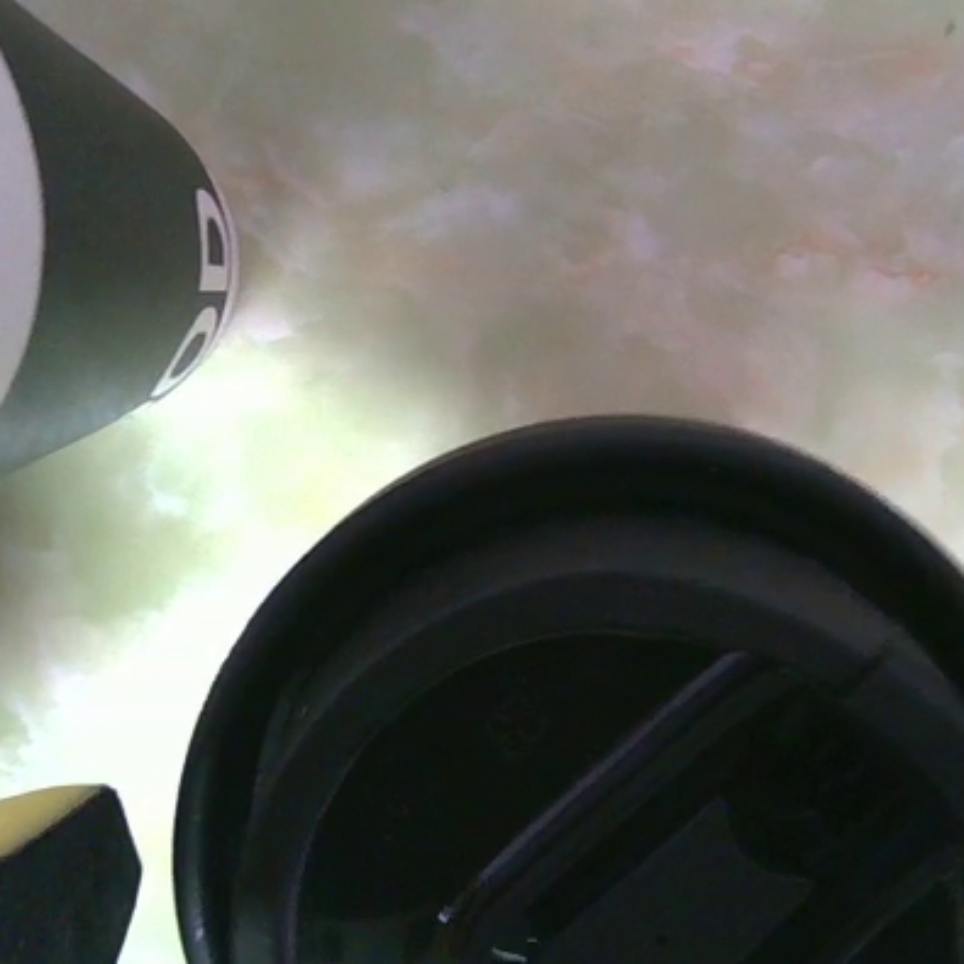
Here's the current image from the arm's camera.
Does the lid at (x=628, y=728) fall inside the right half of the frame?

yes

Which way should the gripper drift, right or left, to bump into the lid?

right

Scanning the image from left to right, would you reach the cup after or before the gripper?

before

To spot the cup near the end of an edge-to-edge sweep of the photo, should the sweep begin at the right or left edge?

right

